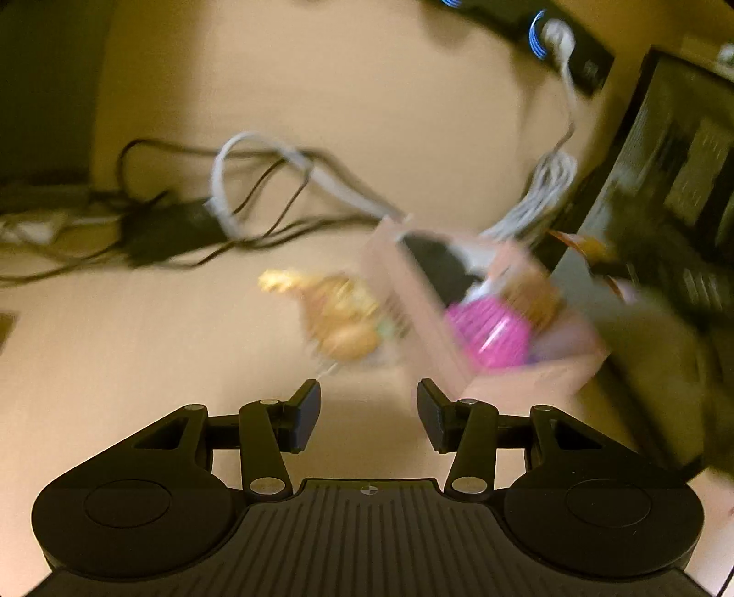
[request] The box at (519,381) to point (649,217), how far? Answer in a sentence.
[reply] A straight line from the box at (519,381) to point (649,217) would be 32.9 centimeters long.
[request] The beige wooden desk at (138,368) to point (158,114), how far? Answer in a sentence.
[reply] A straight line from the beige wooden desk at (138,368) to point (158,114) would be 25.1 centimeters long.
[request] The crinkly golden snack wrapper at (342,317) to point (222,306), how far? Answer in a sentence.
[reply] A straight line from the crinkly golden snack wrapper at (342,317) to point (222,306) would be 10.5 centimeters long.
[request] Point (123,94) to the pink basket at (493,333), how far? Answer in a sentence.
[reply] A straight line from point (123,94) to the pink basket at (493,333) would be 41.3 centimeters long.
